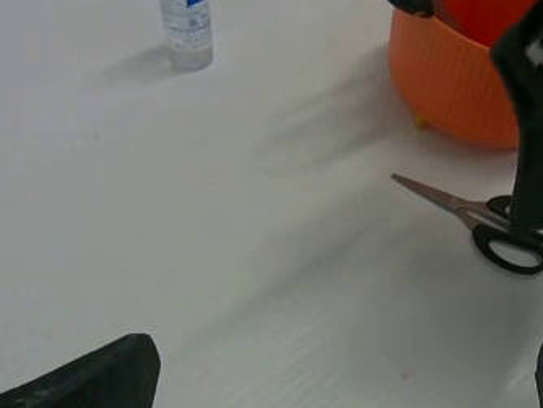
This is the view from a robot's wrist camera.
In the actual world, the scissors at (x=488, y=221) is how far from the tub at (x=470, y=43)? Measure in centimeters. around 11.2 centimeters
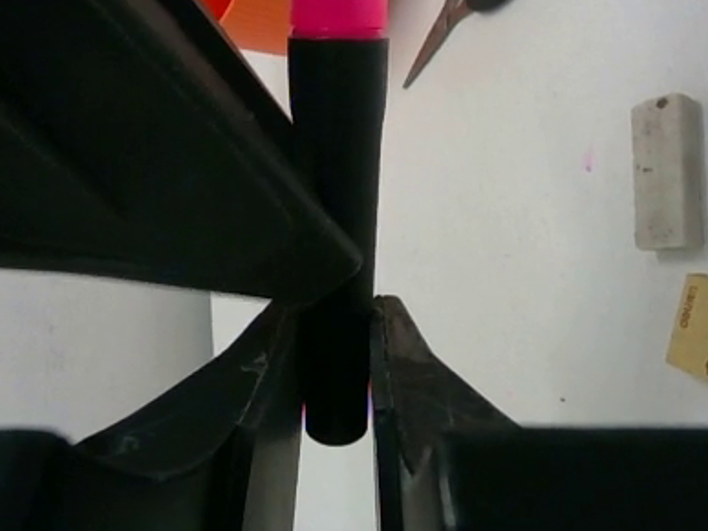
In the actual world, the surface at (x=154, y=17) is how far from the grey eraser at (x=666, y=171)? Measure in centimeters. around 20.1 centimeters
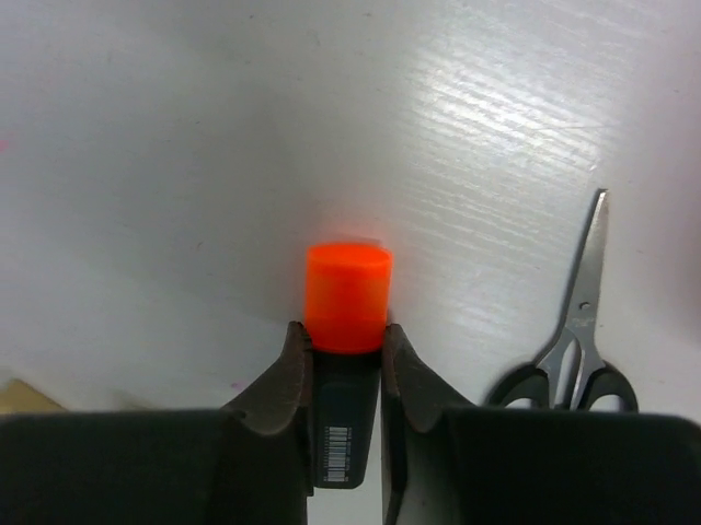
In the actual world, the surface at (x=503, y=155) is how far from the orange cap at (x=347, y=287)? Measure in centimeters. around 5.9 centimeters
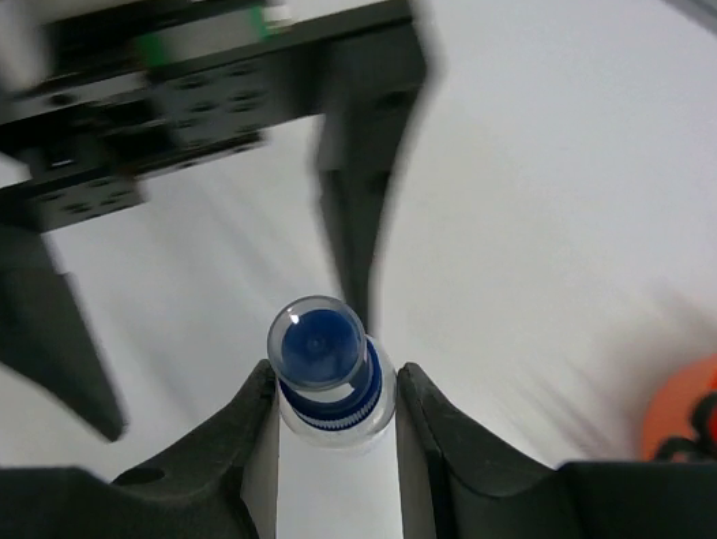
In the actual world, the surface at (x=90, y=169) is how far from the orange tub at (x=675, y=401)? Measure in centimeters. around 34.9 centimeters
